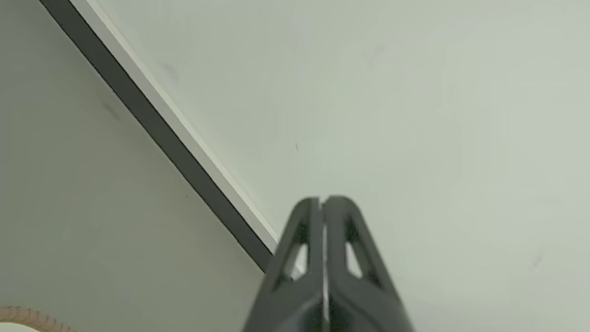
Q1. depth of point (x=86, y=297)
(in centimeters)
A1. 59.2 centimeters

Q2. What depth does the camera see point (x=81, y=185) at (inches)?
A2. 25.6 inches

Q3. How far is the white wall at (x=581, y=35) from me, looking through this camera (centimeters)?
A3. 59.6 centimeters

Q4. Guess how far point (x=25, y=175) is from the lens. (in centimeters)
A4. 58.9 centimeters

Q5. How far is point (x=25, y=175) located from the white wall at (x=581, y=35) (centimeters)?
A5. 68.1 centimeters

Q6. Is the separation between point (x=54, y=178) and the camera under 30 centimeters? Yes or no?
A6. no

